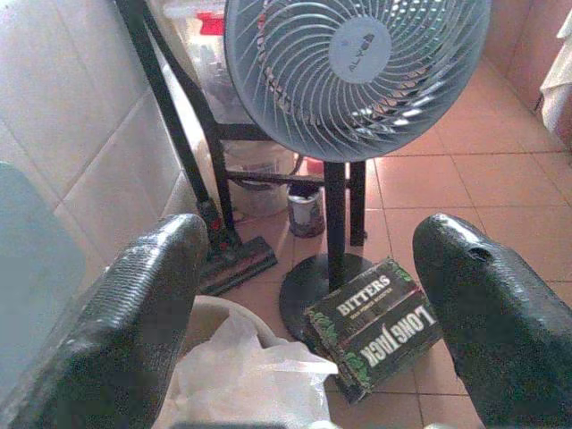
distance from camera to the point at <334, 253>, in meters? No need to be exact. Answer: About 0.76 m
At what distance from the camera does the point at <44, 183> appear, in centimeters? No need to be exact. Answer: About 48 cm
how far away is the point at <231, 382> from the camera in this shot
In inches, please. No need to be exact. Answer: About 15 in
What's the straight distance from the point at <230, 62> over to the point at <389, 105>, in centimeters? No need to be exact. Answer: About 17 cm
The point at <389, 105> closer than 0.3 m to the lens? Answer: Nope
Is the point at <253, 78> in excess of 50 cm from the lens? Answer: Nope
